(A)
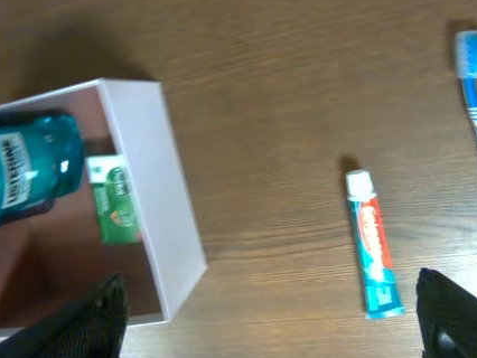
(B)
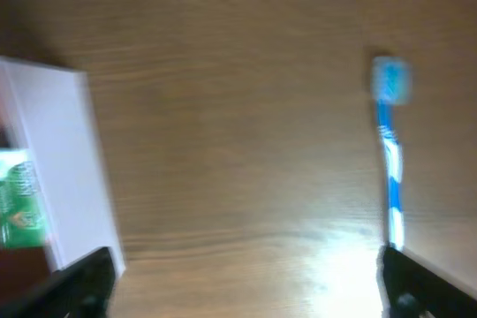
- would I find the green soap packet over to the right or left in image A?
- left
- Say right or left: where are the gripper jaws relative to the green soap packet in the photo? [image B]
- right
